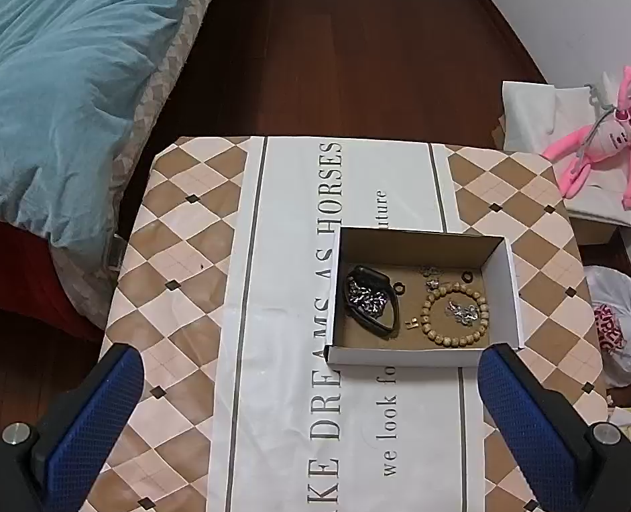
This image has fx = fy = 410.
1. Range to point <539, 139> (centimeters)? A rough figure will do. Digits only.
88
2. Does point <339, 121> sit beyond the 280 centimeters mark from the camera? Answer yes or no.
no
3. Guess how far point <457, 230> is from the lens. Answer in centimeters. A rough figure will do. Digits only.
48
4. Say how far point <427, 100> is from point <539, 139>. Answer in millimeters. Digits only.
449
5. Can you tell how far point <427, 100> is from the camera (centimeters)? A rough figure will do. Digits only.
123
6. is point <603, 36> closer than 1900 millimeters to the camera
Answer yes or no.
yes
